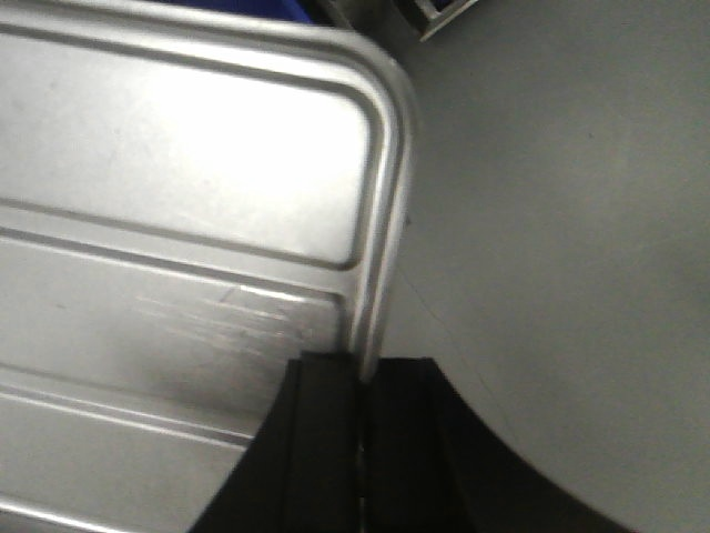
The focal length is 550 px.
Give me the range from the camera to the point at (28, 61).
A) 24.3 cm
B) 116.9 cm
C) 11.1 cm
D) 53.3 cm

C

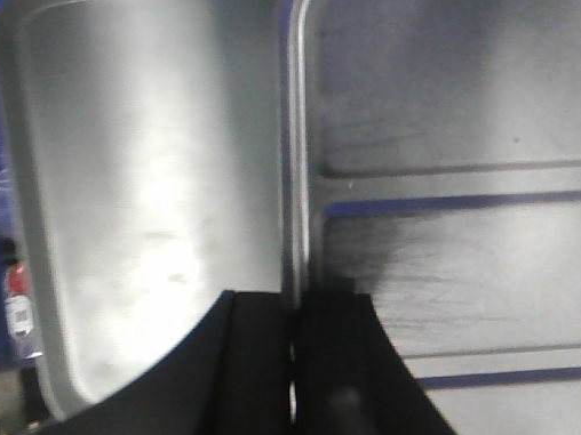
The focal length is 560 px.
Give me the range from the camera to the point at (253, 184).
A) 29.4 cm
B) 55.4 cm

A

